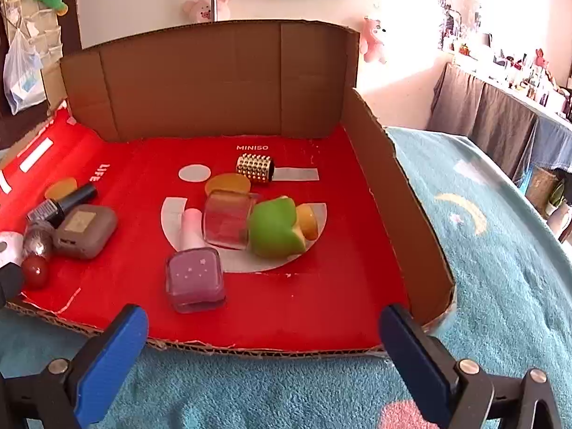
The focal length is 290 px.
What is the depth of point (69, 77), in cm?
27.1
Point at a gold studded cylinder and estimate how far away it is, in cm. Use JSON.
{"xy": [255, 167], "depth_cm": 24.9}
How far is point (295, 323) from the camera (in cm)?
16.0
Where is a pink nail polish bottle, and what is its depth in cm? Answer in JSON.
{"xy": [194, 274], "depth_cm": 16.3}
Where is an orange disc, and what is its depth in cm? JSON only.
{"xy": [228, 183], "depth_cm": 23.4}
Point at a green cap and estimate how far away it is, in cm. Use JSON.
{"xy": [275, 227], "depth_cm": 17.6}
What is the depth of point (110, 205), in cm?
23.7
